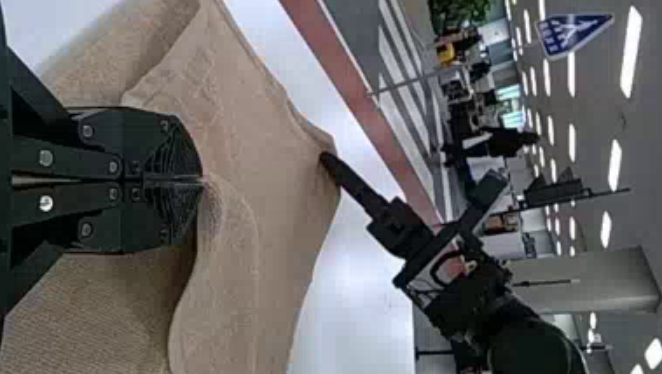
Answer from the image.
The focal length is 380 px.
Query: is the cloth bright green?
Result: no, it's tan
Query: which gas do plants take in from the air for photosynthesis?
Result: carbon dioxide
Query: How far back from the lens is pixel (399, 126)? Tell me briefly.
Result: The depth is 4.54 m.
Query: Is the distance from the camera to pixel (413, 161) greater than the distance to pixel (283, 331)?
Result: Yes
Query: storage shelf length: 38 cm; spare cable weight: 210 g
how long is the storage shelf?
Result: the storage shelf is 38 cm long.
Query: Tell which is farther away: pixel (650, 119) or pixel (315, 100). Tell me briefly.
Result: Pixel (650, 119).
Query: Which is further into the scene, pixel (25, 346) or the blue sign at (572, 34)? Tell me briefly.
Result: The blue sign at (572, 34), by depth.
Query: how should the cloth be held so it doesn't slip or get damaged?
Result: pinch it firmly but gently
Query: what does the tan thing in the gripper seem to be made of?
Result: woven fabric
